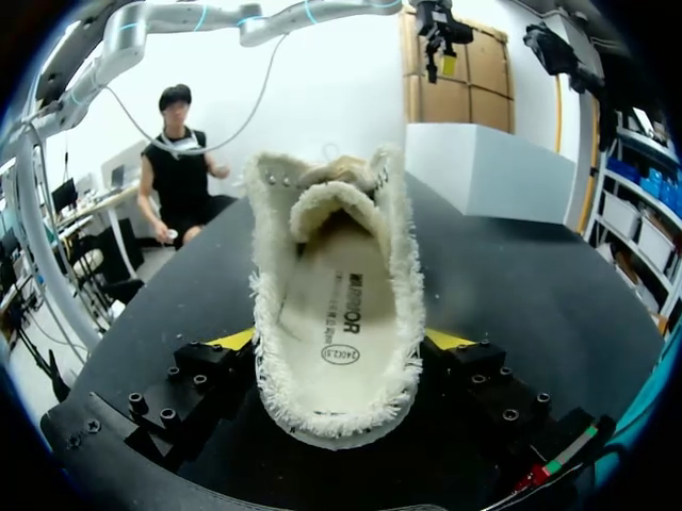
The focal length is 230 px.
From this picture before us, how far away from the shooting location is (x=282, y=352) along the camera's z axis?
77 mm

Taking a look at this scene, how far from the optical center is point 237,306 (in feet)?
0.50

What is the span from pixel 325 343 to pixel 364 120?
1457 mm

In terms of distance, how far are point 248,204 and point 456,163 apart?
0.36m

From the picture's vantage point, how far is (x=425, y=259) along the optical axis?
20.5cm

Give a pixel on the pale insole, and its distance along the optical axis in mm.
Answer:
(343, 319), 112 mm

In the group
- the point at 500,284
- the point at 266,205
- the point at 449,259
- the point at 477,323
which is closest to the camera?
the point at 266,205

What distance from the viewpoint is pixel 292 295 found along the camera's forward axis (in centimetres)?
12.2

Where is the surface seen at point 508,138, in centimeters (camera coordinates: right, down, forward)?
(24.9, -17.0, 23.6)

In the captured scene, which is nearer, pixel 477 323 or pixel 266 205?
pixel 266 205

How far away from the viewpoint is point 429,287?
0.552 ft

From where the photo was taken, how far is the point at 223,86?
1091 mm

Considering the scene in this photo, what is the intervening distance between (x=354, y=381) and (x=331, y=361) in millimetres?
14

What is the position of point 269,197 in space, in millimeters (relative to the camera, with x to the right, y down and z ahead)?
(-39, -30, 116)

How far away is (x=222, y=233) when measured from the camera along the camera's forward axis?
264mm

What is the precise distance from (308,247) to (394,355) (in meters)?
0.10

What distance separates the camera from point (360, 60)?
1.04 m

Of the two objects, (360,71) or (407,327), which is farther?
(360,71)
